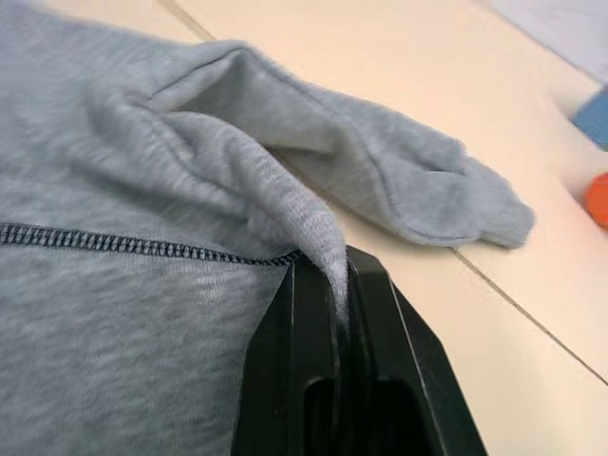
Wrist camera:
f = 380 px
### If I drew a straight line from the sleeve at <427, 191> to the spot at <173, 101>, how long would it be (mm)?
99

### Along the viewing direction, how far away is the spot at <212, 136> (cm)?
9.7

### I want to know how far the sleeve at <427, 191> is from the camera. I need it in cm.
14.9

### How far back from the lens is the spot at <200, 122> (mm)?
99

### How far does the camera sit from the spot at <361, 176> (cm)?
13.2

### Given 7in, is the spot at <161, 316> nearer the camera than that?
Yes

